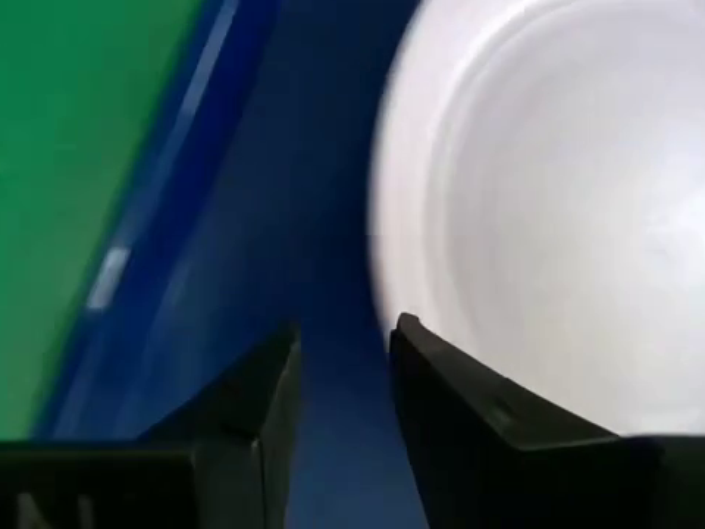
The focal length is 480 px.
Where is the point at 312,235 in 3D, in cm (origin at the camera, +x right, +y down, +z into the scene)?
(-1.4, -0.9, 15.6)

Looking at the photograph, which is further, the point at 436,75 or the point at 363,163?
the point at 363,163

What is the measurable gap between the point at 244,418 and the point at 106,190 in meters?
0.11

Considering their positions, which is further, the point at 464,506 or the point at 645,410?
the point at 645,410

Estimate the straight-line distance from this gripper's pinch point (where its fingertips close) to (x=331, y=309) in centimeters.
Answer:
4.8

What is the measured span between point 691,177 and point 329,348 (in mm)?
155

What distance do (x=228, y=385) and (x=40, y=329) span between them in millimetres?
97

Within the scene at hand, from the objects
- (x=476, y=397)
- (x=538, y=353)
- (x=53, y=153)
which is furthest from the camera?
(x=538, y=353)

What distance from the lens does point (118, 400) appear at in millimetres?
138

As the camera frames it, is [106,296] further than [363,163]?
No

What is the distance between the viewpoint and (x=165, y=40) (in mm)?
144

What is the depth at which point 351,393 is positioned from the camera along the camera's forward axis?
0.520 feet

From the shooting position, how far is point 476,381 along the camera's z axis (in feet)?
0.25

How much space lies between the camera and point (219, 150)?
148 millimetres

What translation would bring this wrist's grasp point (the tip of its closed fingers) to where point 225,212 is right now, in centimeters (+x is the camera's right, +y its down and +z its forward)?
(-4.1, -3.4, 3.9)

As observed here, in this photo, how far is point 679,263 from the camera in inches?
7.56

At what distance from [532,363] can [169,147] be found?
141 mm

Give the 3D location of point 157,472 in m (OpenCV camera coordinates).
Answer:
(-0.014, 0.015, 0.033)

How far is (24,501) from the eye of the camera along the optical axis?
0.03 metres

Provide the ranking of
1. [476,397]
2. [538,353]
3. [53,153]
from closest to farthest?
1. [476,397]
2. [53,153]
3. [538,353]

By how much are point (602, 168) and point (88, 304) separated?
0.602ft

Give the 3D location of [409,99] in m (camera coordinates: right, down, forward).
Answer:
(0.015, -0.045, 0.130)

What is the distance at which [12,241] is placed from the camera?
13.1 centimetres

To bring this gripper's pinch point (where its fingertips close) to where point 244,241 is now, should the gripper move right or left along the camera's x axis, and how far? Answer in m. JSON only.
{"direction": "left", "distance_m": 0.035}

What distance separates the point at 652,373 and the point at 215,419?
18.1 centimetres

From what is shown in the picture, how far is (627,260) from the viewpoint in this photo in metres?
0.19

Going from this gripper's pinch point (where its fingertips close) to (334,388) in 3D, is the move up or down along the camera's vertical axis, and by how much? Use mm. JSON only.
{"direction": "down", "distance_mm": 23}
